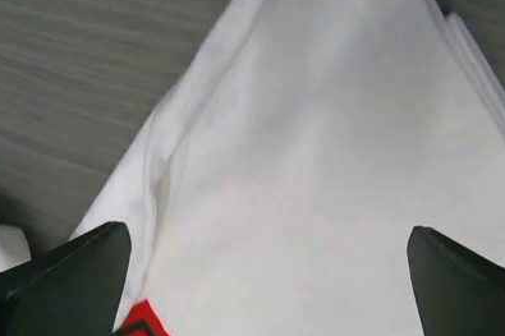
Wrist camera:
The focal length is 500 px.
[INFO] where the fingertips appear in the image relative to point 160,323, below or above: Above.
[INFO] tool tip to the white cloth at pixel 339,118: 10.6 cm.
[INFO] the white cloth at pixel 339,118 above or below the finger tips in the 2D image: Above.
